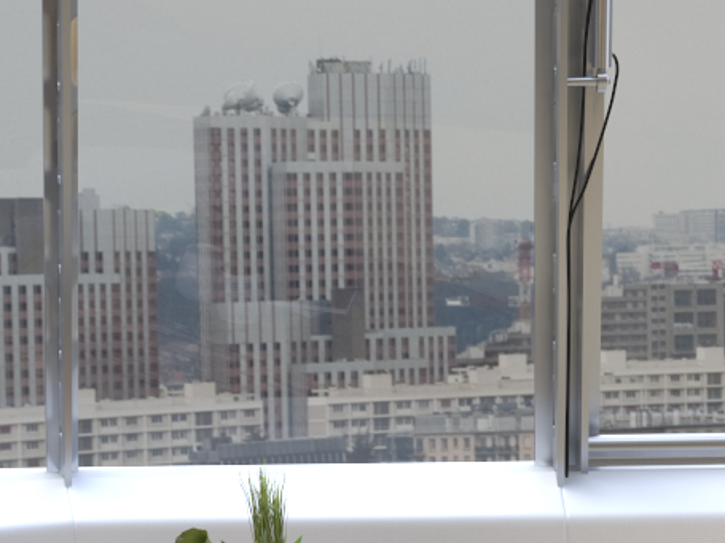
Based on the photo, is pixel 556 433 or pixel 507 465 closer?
pixel 556 433

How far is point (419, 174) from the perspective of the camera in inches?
181

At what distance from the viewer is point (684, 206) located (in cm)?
458

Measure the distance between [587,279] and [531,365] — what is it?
1.52 feet

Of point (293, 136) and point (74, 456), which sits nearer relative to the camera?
point (293, 136)

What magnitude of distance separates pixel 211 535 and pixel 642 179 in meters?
1.79

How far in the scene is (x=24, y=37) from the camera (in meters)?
4.51

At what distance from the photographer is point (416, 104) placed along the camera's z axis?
4544mm

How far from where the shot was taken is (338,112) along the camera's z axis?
4.57 metres

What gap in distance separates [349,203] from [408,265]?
28 centimetres

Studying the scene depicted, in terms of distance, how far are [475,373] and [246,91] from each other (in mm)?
1209

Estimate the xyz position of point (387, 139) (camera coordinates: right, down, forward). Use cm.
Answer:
(8, -42, 458)

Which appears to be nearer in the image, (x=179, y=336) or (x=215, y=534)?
(x=215, y=534)

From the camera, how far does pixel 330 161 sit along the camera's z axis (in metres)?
4.61

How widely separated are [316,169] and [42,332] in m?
1.09

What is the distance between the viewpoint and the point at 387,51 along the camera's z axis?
14.8 ft

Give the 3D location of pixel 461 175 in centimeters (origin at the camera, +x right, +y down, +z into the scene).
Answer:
(32, -31, 460)

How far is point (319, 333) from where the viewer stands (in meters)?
4.77

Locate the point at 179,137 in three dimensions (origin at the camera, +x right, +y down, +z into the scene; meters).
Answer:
(-0.59, -0.43, 4.62)

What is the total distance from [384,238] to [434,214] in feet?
0.60

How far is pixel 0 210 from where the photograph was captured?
182 inches
